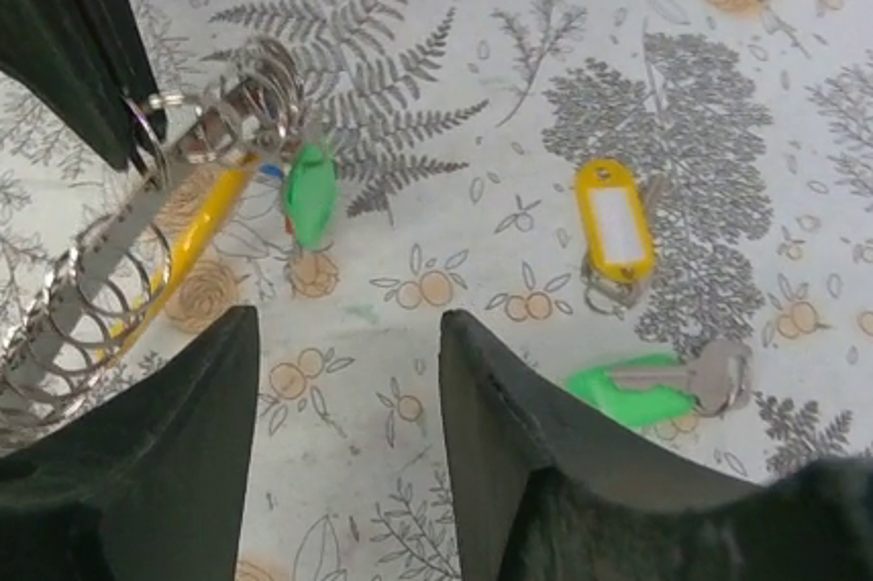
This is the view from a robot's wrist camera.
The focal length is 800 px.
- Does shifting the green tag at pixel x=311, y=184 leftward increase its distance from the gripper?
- Yep
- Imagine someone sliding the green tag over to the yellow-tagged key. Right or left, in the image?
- Right
